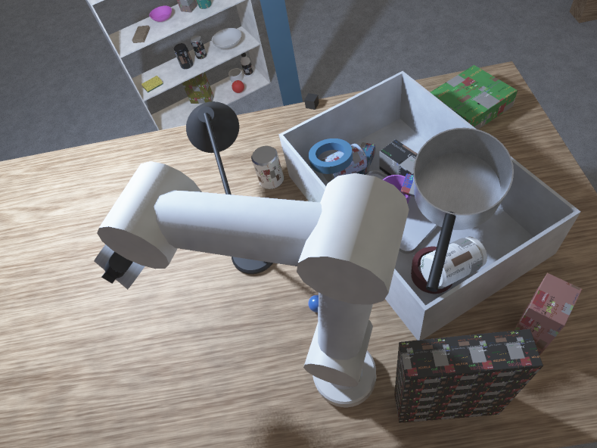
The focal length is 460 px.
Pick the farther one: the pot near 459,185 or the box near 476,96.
box
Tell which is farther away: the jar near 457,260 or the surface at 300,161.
surface at 300,161
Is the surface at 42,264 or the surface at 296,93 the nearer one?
surface at 42,264
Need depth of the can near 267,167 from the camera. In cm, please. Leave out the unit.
125.6
